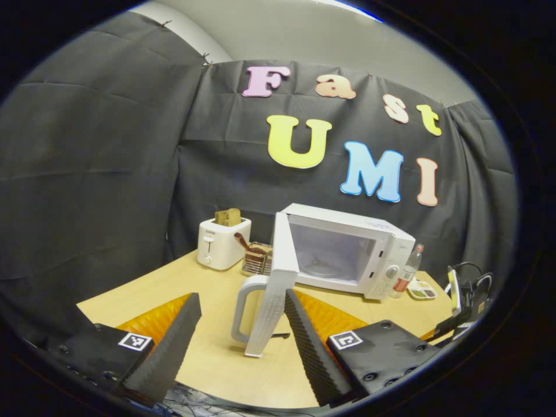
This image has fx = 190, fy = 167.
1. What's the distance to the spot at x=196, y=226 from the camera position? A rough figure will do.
0.99 m.
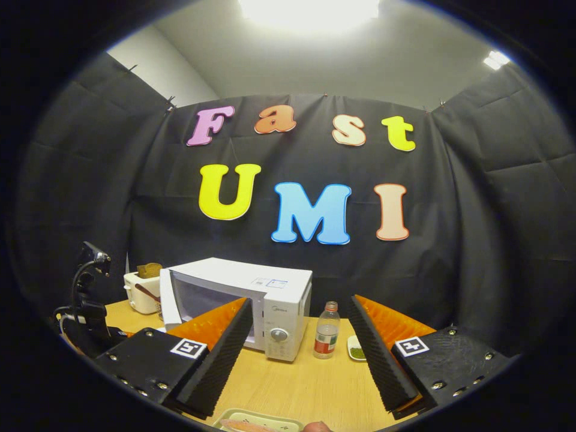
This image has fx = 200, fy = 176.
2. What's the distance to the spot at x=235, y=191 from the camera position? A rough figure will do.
0.93 m.
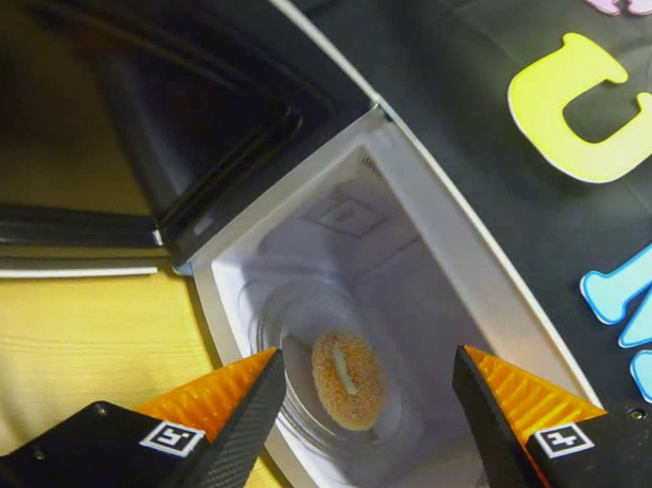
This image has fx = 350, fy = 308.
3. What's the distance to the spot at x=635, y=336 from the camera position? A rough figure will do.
0.37 m.
